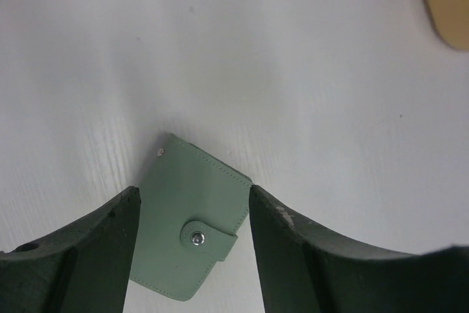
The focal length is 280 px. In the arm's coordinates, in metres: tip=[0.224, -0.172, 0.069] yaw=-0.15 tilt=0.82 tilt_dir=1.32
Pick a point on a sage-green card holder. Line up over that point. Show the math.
Sage-green card holder: pixel (193, 190)
Spot straight below the gripper: (187, 179)
Error right in the image ≈ 0.004 m
Error up in the image ≈ -0.008 m
Image right, in the arm's axes = (cos(yaw), sin(yaw)) = (cos(-0.15), sin(-0.15)) = (0.989, -0.149)
Image up, in the arm's axes = (-sin(yaw), cos(yaw)) = (0.149, 0.989)
Move = error right × image right + error up × image up = 0.004 × (0.989, -0.149) + (-0.008) × (0.149, 0.989) = (0.003, -0.009) m
New position = tip + move = (0.224, -0.172) + (0.003, -0.009) = (0.227, -0.181) m
Distance to move = √(0.003² + (-0.009)²) = 0.009 m
Lined up already (within 0.02 m)? 0.009 < 0.02, so yes
